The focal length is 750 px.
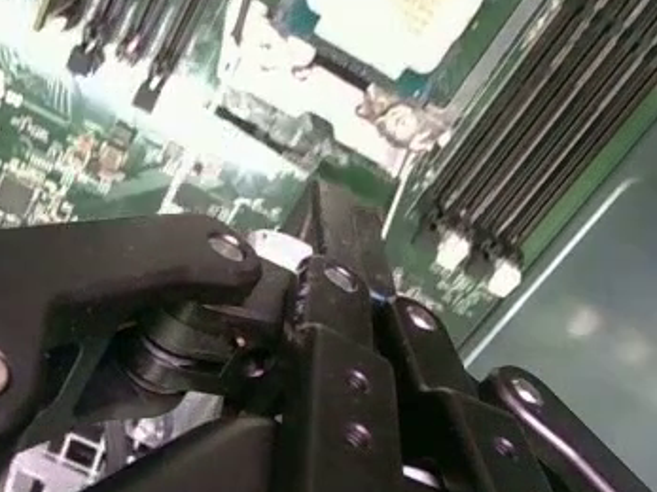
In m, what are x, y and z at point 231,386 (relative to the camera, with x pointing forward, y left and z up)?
(0.115, 0.015, -0.022)

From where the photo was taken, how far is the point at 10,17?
21.9cm

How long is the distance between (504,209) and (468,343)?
5.5cm

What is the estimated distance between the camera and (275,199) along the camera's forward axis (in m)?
0.249

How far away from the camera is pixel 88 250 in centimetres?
9.7

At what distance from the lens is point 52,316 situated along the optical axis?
83mm

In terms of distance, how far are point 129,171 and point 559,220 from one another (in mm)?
143

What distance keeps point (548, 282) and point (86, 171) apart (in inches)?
6.18

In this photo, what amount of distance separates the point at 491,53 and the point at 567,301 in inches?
3.14

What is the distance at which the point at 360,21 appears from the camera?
213mm

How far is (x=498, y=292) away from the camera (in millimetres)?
246

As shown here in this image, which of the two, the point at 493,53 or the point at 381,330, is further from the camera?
the point at 493,53

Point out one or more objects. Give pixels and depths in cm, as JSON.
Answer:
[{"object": "black-framed socket", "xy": [277, 8], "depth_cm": 21.6}]

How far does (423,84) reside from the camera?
22.7 centimetres

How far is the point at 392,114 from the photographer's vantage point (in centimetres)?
22.9

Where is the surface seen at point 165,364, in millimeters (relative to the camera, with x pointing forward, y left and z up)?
(109, 24, -17)

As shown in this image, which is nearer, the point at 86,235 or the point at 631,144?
the point at 86,235

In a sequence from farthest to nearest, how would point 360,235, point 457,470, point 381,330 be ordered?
point 360,235, point 381,330, point 457,470
